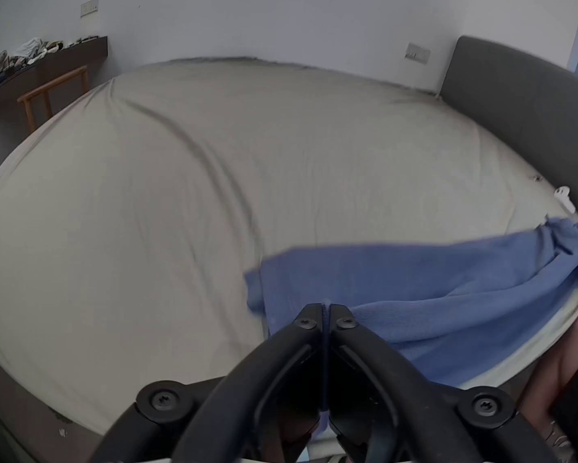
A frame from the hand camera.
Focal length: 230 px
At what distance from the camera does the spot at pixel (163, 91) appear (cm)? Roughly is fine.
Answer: 61
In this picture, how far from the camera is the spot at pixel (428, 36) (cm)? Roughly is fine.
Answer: 89
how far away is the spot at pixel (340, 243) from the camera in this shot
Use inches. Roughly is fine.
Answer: 10
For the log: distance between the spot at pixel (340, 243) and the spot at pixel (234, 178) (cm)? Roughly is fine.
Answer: 18
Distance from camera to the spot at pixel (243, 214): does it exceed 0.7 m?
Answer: Nope
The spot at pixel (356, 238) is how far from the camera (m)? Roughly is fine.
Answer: 0.27
